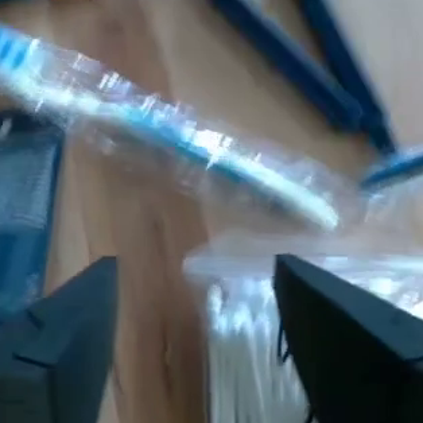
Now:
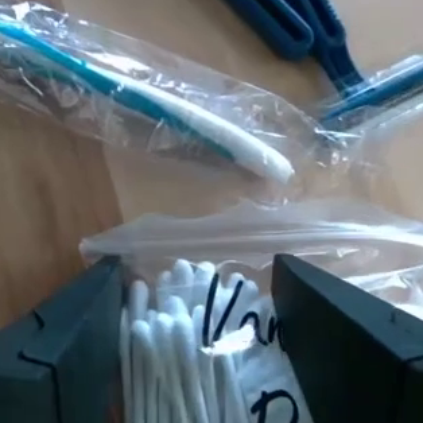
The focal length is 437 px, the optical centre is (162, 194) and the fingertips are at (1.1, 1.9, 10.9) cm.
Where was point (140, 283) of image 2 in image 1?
[217, 292]
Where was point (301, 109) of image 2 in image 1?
[346, 176]
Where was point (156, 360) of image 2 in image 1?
[226, 351]
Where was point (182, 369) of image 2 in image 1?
[245, 360]
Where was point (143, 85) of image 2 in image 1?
[228, 158]
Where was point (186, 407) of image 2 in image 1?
[248, 392]
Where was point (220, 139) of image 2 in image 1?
[281, 196]
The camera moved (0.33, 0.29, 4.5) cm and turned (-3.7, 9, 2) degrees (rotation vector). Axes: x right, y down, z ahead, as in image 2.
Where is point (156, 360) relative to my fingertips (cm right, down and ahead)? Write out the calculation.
Match in image 1: (226, 351)
Lens distortion: small
Without the rotation = (226, 351) rotated by (3.7, -9, -2) degrees = (161, 317)
Disparity in y = 317 - 360 = -43 px
Pixels from centre = 317 - 194 = 123 px
Depth = (focal length · move down - pixels from centre · move ahead) / disparity = (437 · 0.29 - 123 · 4.5) / (-43) = (126.73 - 553.5) / (-43) = -426.77 / (-43) = 9.9 cm
Right of the camera = (x - centre x) · depth / focal length = (156 - 162) · 9.9 / 437 = -0.1 cm
Down from the camera = (y - centre y) · depth / focal length = (360 - 194) · 9.9 / 437 = 3.8 cm
Offset = (right, down, depth) - fingertips = (-0.1, 3.8, 9.9) - (1.1, 1.9, 10.9) = (-1.2, 1.9, -1.0) cm
Would the fingertips close on that exact spot? maybe
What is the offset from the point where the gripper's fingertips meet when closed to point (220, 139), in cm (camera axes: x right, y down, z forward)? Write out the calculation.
Match in image 1: (281, 196)
Lens distortion: small
Without the rotation = (281, 196) rotated by (3.7, -9, -2) degrees = (209, 165)
Disparity in y = 165 - 139 = 26 px
Pixels from centre = 165 - 194 = -29 px
Depth = (focal length · move down - pixels from centre · move ahead) / disparity = (437 · 0.29 - (-29) · 4.5) / 26 = (126.73 - (-130.5)) / 26 = 257.23 / 26 = 9.9 cm
Right of the camera = (x - centre x) · depth / focal length = (220 - 162) · 9.9 / 437 = 1.3 cm
Down from the camera = (y - centre y) · depth / focal length = (139 - 194) · 9.9 / 437 = -1.2 cm
Offset = (right, down, depth) - fingertips = (1.3, -1.2, 9.9) - (1.1, 1.9, 10.9) = (0.2, -3.1, -1.0) cm
Would the fingertips close on that exact spot? no
